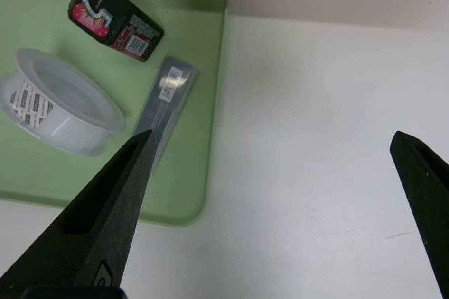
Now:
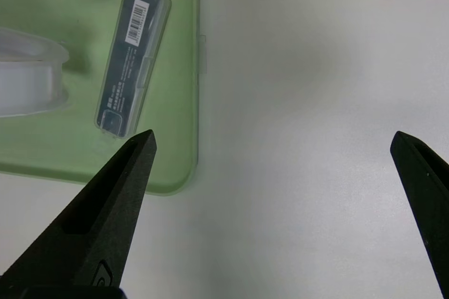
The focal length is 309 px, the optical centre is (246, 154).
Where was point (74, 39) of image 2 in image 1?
[110, 90]
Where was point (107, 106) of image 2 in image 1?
hidden
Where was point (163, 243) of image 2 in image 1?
[169, 271]
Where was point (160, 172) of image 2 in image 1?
[173, 206]
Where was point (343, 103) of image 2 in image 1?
[329, 157]
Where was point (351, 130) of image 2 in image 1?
[334, 178]
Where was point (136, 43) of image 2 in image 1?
[168, 99]
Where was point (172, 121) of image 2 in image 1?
[189, 163]
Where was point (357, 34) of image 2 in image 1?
[339, 108]
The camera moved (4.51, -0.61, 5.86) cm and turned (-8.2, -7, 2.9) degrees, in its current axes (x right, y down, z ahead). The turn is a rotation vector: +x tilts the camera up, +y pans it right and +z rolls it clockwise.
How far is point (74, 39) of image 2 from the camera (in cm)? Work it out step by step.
Match in image 1: (110, 90)
Lens distortion: small
Without the rotation = (110, 90) rotated by (8.2, 7, -2.9) degrees = (145, 52)
Shift in x = 145 - 74 = 71 px
Pixels from centre = 145 - 246 = -101 px
Depth = (focal length * move right - pixels from centre * move ahead) / shift = (309 * 4.51 - (-101) * 5.86) / 71 = (1393.59 - (-591.86)) / 71 = 1985.45 / 71 = 28.0 cm
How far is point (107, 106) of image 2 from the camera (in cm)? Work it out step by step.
Match in image 1: hidden, so can't triangulate
Depth ~ 27.0 cm
